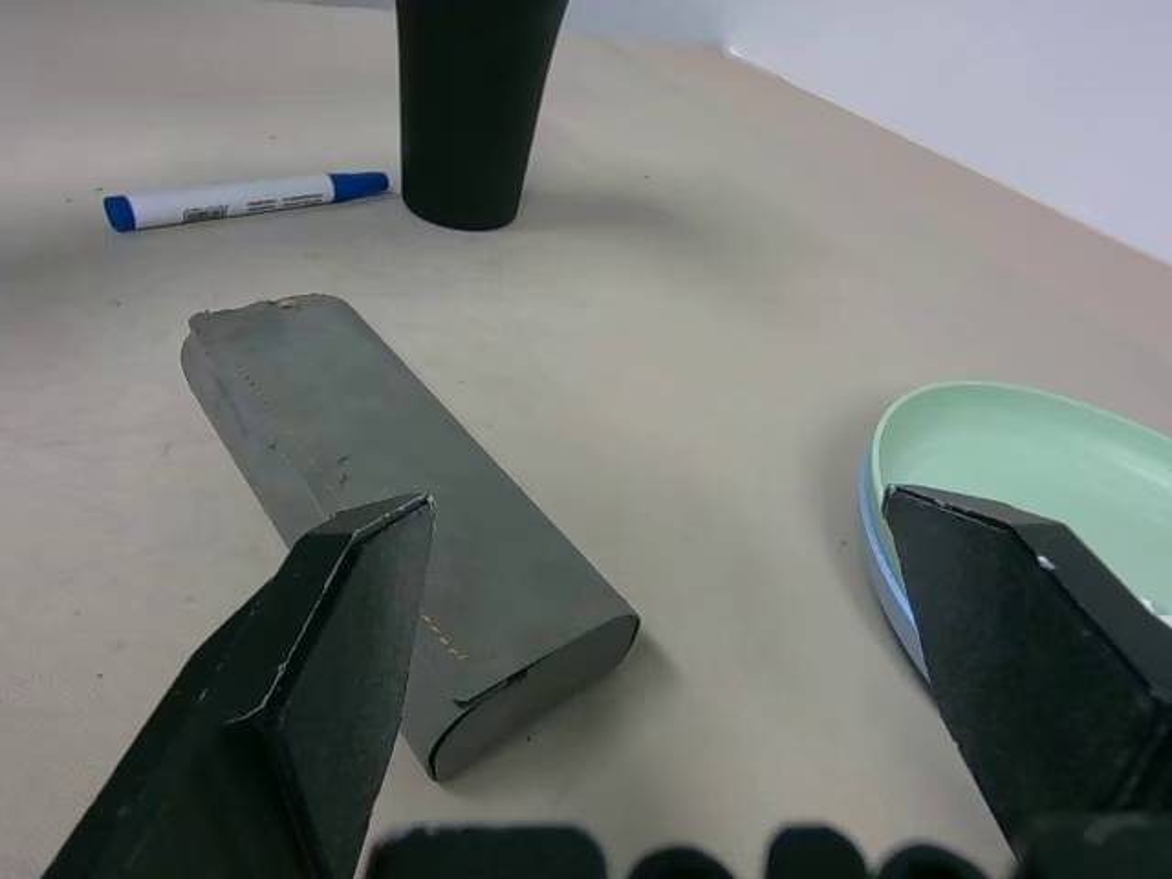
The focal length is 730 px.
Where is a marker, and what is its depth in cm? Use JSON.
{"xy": [132, 211], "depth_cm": 29.1}
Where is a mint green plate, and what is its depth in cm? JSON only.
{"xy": [1044, 453], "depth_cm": 28.5}
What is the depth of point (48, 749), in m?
0.146
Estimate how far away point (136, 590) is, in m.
0.179
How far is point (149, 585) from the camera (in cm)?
18.1
